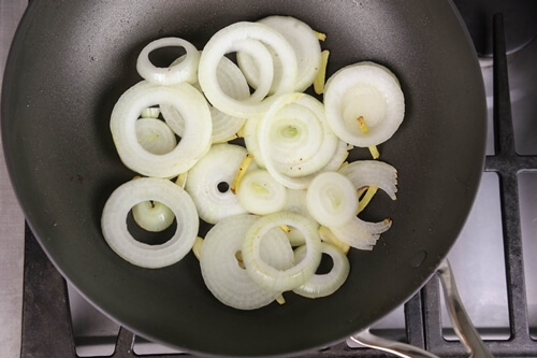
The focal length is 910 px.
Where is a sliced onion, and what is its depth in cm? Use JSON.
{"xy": [187, 141], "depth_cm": 62.7}
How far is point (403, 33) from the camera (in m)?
0.64
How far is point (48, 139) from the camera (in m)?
0.61
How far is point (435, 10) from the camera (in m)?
0.62
